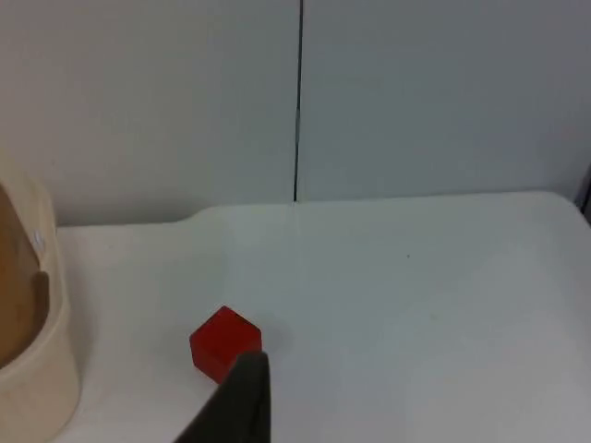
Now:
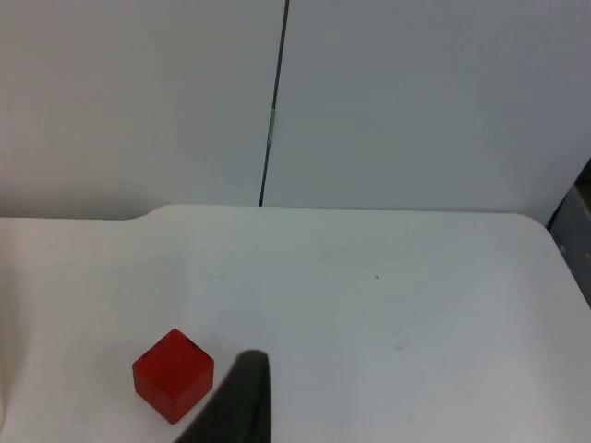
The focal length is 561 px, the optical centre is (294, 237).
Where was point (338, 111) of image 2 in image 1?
[358, 104]
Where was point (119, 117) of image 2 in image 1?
[164, 128]
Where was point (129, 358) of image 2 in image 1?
[186, 337]
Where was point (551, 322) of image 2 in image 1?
[581, 287]
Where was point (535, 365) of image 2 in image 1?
[565, 326]
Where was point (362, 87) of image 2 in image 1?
[378, 80]
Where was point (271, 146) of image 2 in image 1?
[299, 143]
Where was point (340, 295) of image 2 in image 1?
[373, 274]
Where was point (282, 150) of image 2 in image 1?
[310, 146]
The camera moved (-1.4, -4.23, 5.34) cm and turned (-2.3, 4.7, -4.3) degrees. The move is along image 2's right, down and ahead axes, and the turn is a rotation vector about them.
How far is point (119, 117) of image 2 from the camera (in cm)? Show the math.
In image 1: (164, 128)
Lens distortion: small
Corrected for the turn = (164, 128) rotated by (2.3, -4.7, 4.3) degrees = (123, 90)
Parallax in y = 90 − 117 = -27 px
Pixels from centre = 90 − 237 = -147 px
Depth = (focal length × move down − pixels from centre × move ahead) ÷ parallax = (561 × (-4.23) − (-147) × 5.34) ÷ (-27) = (-2373.03 − (-784.98)) ÷ (-27) = -1588.05 ÷ (-27) = 58.8 cm
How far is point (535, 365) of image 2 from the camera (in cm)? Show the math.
In image 1: (565, 326)
Lens distortion: small
Corrected for the turn = (565, 326) rotated by (2.3, -4.7, 4.3) degrees = (503, 318)
Parallax in y = 318 − 365 = -47 px
Pixels from centre = 318 − 237 = 81 px
Depth = (focal length × move down − pixels from centre × move ahead) ÷ parallax = (561 × (-4.23) − 81 × 5.34) ÷ (-47) = (-2373.03 − 432.54) ÷ (-47) = -2805.57 ÷ (-47) = 59.7 cm
